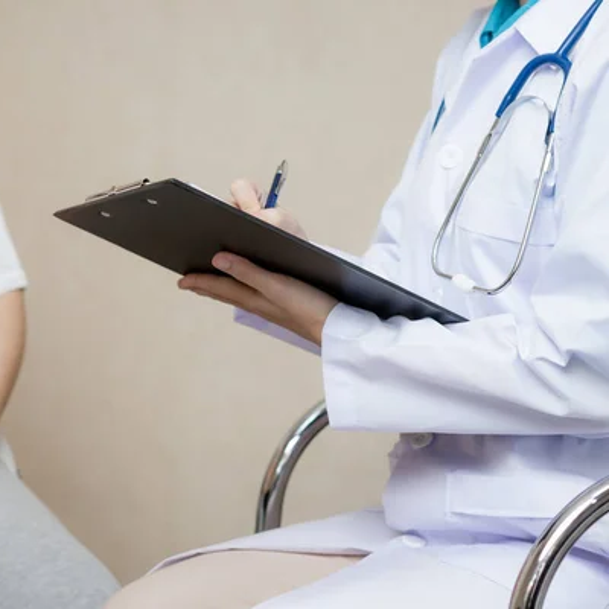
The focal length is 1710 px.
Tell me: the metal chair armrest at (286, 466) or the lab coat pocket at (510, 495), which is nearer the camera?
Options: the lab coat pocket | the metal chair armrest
the lab coat pocket
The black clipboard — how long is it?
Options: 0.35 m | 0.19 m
0.35 m
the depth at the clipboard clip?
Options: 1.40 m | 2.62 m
1.40 m
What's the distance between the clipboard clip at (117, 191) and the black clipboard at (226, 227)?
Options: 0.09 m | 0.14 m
0.09 m
